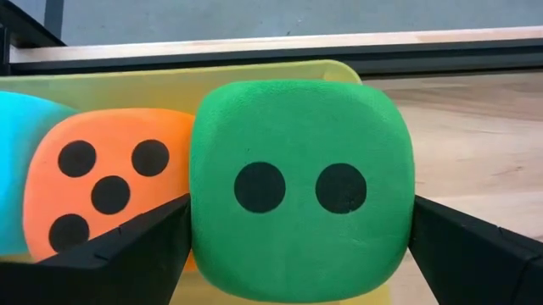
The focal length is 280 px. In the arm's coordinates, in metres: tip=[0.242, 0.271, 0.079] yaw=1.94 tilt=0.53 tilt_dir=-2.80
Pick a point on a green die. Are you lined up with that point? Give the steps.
Green die: pixel (302, 191)
Spot straight below the gripper: (299, 202)
Error right in the picture ≈ -0.001 m
Error up in the picture ≈ 0.004 m
Picture right, in the arm's axes = (cos(yaw), sin(yaw)) = (cos(1.94), sin(1.94)) = (-0.361, 0.933)
Picture up, in the arm's axes = (-sin(yaw), cos(yaw)) = (-0.933, -0.361)
Move = error right · picture right + error up · picture up = -0.001 · (-0.361, 0.933) + 0.004 · (-0.933, -0.361) = (-0.003, -0.002) m
Goal = tip + move = (0.242, 0.271) + (-0.003, -0.002) = (0.239, 0.269) m
Length of the move = √((-0.003)² + (-0.002)²) = 0.004 m
Lined up (within 0.02 m)? 0.004 < 0.02, so yes
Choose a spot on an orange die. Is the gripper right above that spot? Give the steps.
Orange die: pixel (107, 191)
Spot straight below the gripper: (299, 202)
Error right in the picture ≈ -0.080 m
Error up in the picture ≈ 0.005 m
Picture right, in the arm's axes = (cos(yaw), sin(yaw)) = (cos(1.94), sin(1.94)) = (-0.361, 0.933)
Picture up, in the arm's axes = (-sin(yaw), cos(yaw)) = (-0.933, -0.361)
Move = error right · picture right + error up · picture up = -0.080 · (-0.361, 0.933) + 0.005 · (-0.933, -0.361) = (0.024, -0.076) m
Goal = tip + move = (0.242, 0.271) + (0.024, -0.076) = (0.266, 0.195) m
Length of the move = √(0.024² + (-0.076)²) = 0.080 m
Lined up (within 0.02 m)? 0.080 ≥ 0.02, so no
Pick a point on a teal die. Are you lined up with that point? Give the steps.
Teal die: pixel (20, 161)
Spot straight below the gripper: (299, 202)
Error right in the picture ≈ -0.123 m
Error up in the picture ≈ 0.018 m
Picture right, in the arm's axes = (cos(yaw), sin(yaw)) = (cos(1.94), sin(1.94)) = (-0.361, 0.933)
Picture up, in the arm's axes = (-sin(yaw), cos(yaw)) = (-0.933, -0.361)
Move = error right · picture right + error up · picture up = -0.123 · (-0.361, 0.933) + 0.018 · (-0.933, -0.361) = (0.028, -0.121) m
Goal = tip + move = (0.242, 0.271) + (0.028, -0.121) = (0.270, 0.150) m
Length of the move = √(0.028² + (-0.121)²) = 0.124 m
Lined up (within 0.02 m)? 0.124 ≥ 0.02, so no
